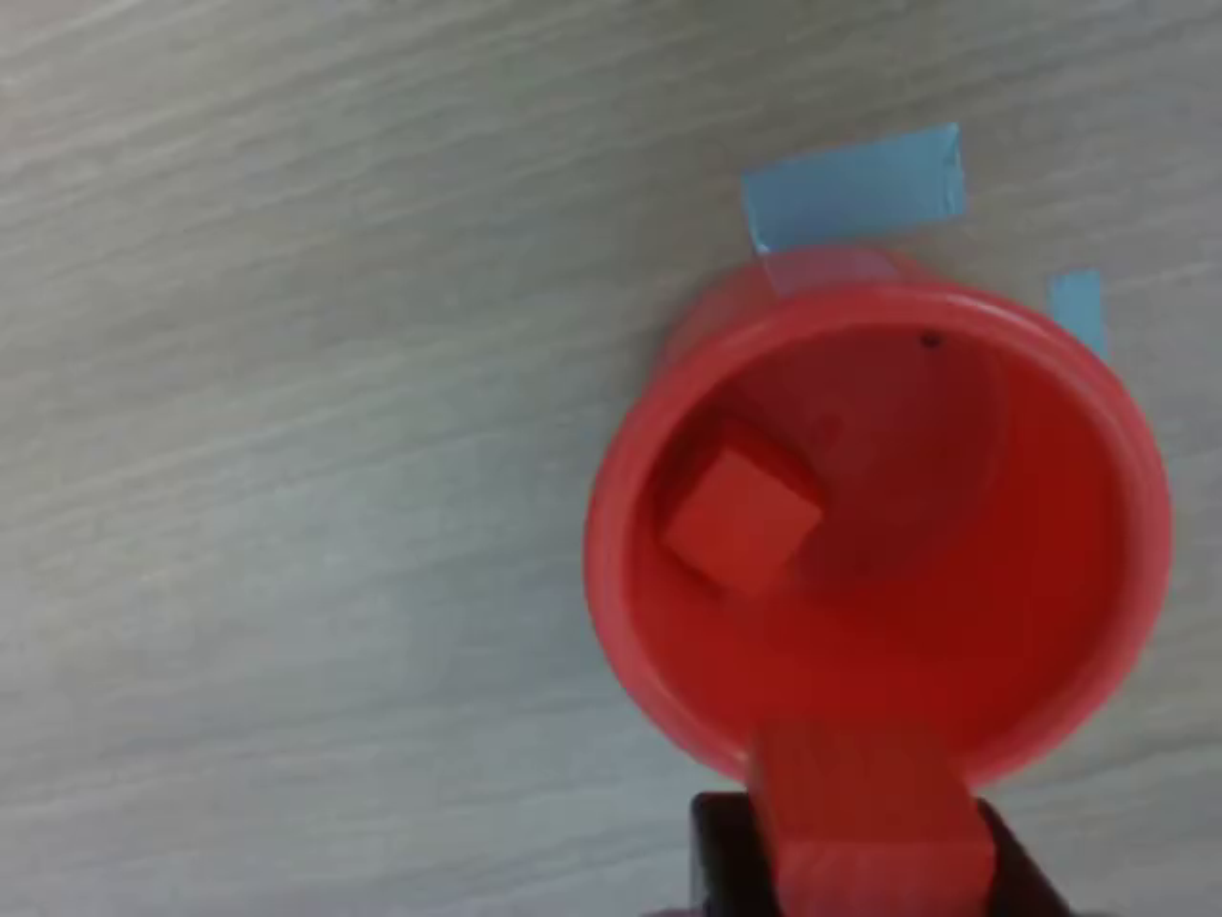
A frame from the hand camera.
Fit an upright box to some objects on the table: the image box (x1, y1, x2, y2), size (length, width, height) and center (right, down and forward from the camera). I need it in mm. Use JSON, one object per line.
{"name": "red cup", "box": [584, 248, 1170, 783], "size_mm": [93, 87, 74], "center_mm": [45, 2, 225]}

